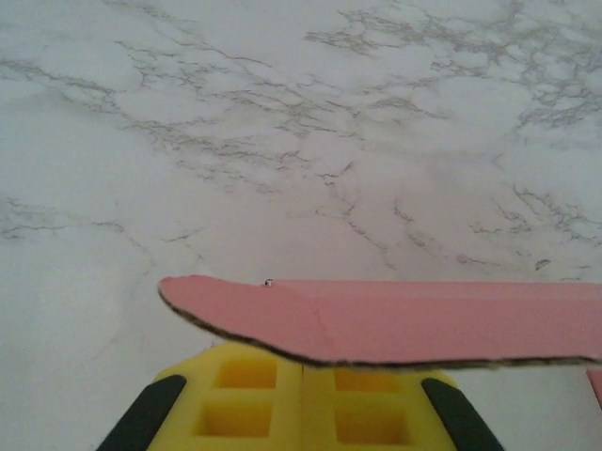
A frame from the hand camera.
Query: Give me the range from the camera to the surface at (286, 71). [cm]
Result: About 30 cm.
Query: 20 cm: is the surface at (495, 26) farther than that from the camera? Write 1 for yes and 0 for no.
Result: 1
Query: What depth would a depth sensor at the camera report for the surface at (229, 96)? [cm]
Result: About 28 cm.
Query: What's the depth of the surface at (261, 212) in this frame? [cm]
Result: About 24 cm.
Query: What's the depth to the surface at (383, 72)? [cm]
Result: About 32 cm.
Query: I'm wondering how far the surface at (270, 195) is from the surface at (186, 352). [cm]
Result: About 11 cm.
Query: How far would I have to move to get from the surface at (495, 26) to the surface at (383, 72) in a straight line? [cm]
Result: About 16 cm.
